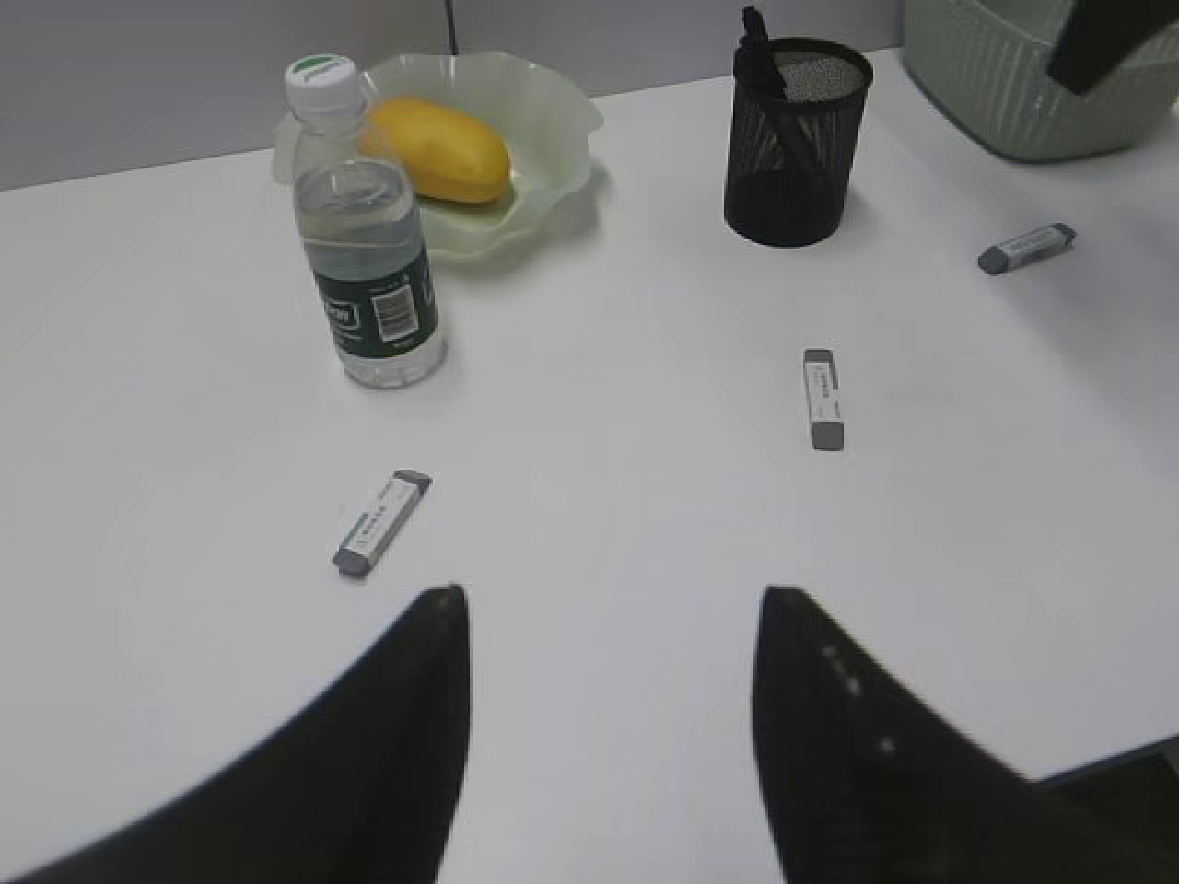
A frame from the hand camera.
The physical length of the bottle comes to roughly 17 centimeters.
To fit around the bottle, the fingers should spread 6 centimeters.
